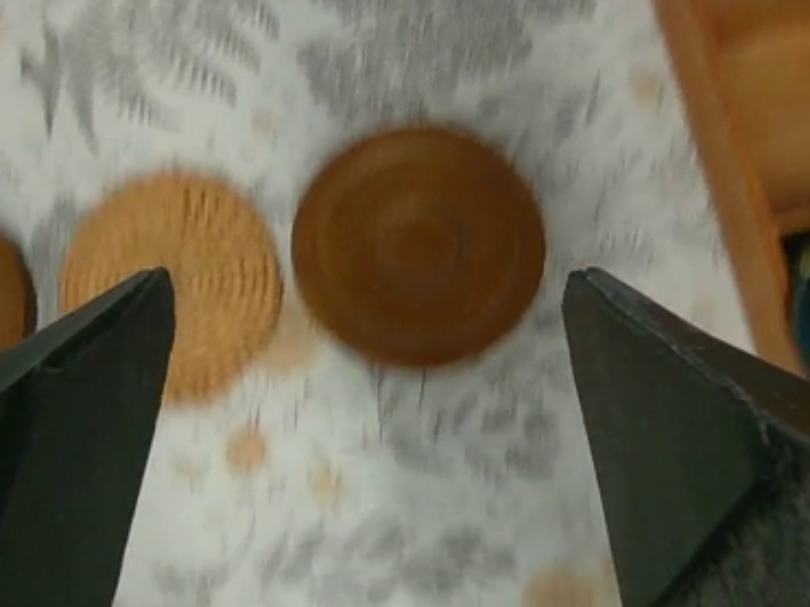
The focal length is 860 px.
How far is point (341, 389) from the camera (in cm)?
37.0
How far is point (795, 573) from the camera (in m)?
0.070
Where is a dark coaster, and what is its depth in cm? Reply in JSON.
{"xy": [420, 228], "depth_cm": 36.9}
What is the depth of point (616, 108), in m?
0.375
